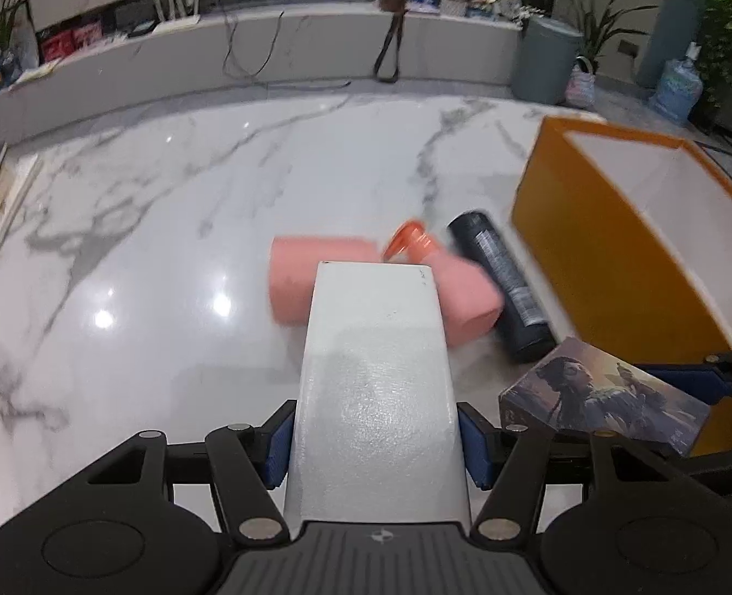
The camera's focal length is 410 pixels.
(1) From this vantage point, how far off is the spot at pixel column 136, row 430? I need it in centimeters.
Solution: 23.1 cm
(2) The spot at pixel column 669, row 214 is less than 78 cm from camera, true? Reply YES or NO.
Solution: YES
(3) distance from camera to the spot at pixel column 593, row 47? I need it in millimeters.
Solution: 1553 mm
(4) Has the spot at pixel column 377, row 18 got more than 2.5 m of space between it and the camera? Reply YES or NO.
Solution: NO
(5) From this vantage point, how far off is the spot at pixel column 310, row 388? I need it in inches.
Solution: 5.4 in
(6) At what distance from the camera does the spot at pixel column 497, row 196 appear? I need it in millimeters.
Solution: 404 mm
